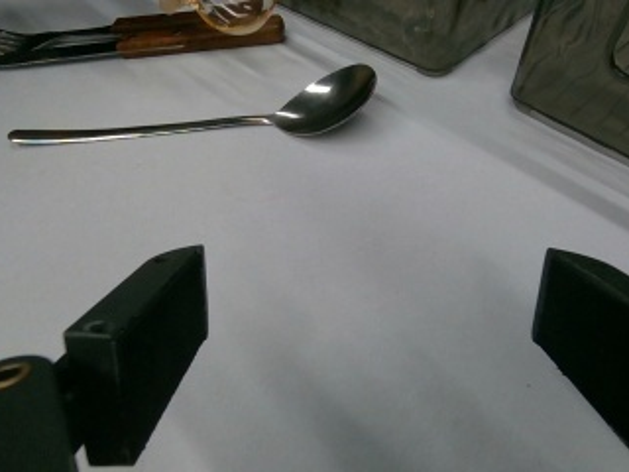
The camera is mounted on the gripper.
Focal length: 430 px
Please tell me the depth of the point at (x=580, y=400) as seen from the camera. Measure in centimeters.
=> 11.7 centimeters
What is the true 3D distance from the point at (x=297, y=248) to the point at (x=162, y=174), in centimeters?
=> 7.7 centimeters
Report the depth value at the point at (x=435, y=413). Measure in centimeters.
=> 11.9 centimeters
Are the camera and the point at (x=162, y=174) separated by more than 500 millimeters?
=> no
